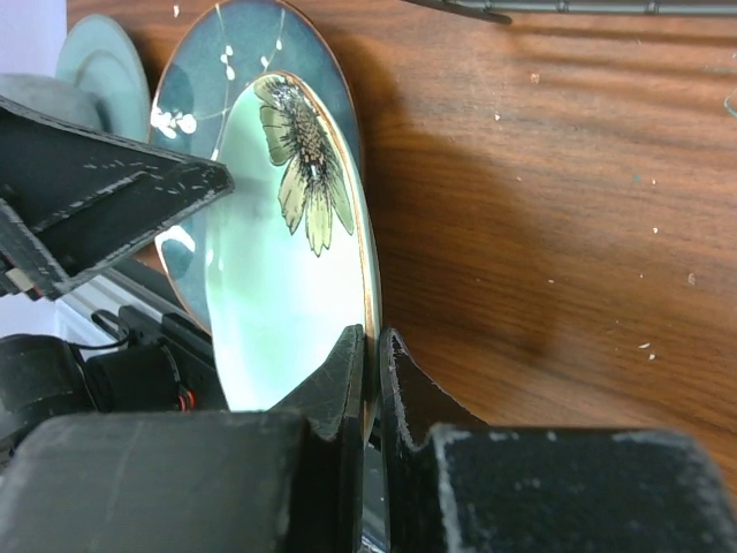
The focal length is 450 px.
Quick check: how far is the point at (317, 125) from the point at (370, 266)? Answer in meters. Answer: I get 0.067 meters.
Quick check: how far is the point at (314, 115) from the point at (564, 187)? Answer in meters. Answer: I get 0.108 meters.
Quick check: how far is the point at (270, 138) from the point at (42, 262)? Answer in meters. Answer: I get 0.110 meters.
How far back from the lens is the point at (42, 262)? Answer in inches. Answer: The camera is 6.2 inches from the point at (42, 262).
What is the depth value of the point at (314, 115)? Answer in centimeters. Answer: I'd say 16.7 centimeters.
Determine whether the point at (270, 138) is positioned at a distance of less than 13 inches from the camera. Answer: Yes
